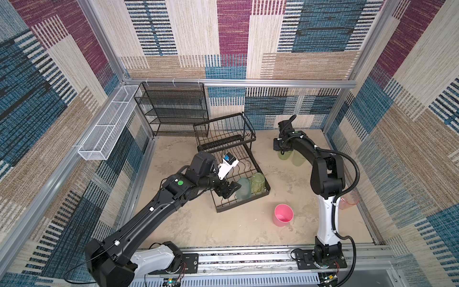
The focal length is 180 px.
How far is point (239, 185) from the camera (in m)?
0.674
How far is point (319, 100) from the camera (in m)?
1.101
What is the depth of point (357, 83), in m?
0.948
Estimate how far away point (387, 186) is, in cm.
78.0
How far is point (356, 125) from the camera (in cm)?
96.5
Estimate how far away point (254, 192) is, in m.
0.918
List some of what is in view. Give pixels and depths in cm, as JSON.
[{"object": "bright green translucent cup", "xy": [258, 179], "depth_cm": 89.1}]
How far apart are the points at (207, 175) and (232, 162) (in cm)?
10.3
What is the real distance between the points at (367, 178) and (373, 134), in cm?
21.9
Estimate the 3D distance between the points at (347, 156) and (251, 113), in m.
0.715
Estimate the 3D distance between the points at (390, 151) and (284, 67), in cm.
60.9
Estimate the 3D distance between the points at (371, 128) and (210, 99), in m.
0.844
